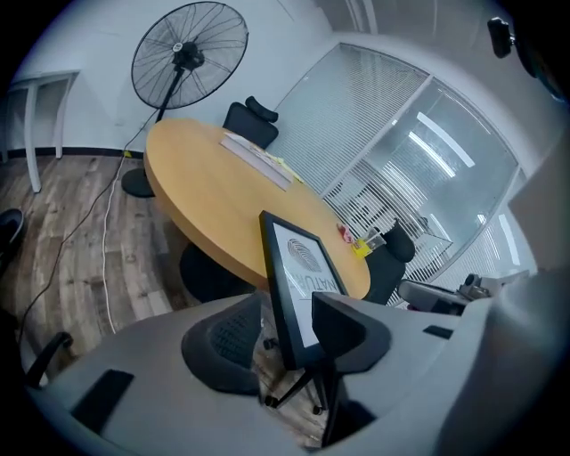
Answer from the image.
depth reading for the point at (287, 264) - 169 mm
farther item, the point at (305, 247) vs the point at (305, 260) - the point at (305, 247)
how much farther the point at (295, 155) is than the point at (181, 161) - 996 mm
